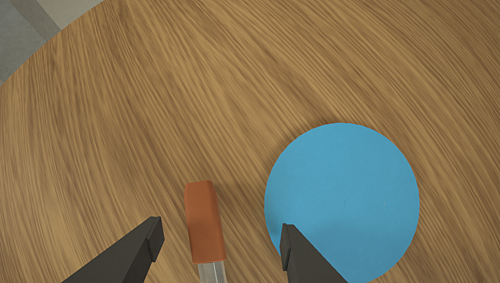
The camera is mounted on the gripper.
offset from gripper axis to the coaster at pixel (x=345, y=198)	63 mm right, then 8 mm up
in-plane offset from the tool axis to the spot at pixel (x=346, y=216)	62 mm right, then 0 mm up
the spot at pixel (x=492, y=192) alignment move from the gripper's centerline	184 mm right, then 3 mm up
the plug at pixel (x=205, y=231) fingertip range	8 mm
